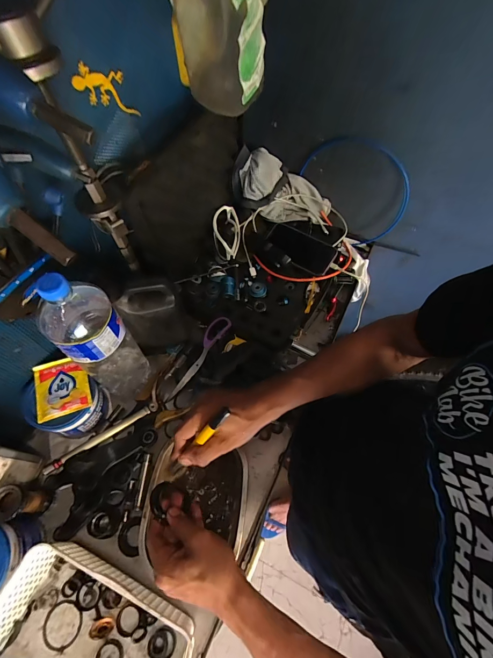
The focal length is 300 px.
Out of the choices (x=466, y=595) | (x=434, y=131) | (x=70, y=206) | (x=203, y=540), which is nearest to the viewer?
(x=466, y=595)

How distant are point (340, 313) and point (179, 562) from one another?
0.530 metres

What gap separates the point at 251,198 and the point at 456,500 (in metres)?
0.640

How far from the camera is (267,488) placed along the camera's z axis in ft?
1.685

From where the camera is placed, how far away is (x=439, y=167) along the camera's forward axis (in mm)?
558

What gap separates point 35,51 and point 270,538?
1.404 meters

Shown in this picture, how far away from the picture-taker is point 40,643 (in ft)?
1.360

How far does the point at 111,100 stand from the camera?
439 mm

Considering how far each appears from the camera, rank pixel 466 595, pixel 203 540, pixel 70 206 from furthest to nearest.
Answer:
pixel 70 206 > pixel 203 540 > pixel 466 595

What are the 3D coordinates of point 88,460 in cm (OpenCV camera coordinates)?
(-25.9, 21.5, 49.7)

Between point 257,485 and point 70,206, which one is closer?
point 70,206

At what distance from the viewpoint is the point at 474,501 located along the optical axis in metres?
0.213

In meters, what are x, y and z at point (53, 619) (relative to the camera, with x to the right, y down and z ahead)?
(-0.271, 0.407, 0.426)

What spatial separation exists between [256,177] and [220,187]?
0.083 metres

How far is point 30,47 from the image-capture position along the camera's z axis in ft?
0.925

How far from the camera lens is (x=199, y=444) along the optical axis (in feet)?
1.286

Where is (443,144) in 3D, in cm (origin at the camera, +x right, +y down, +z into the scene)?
(34.0, -31.7, 52.2)

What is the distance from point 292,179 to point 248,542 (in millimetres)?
724

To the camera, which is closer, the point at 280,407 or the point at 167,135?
the point at 280,407

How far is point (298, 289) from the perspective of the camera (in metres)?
0.633

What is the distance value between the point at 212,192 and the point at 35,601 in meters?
0.754

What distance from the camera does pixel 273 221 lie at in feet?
2.384

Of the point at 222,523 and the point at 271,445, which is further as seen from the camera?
the point at 271,445
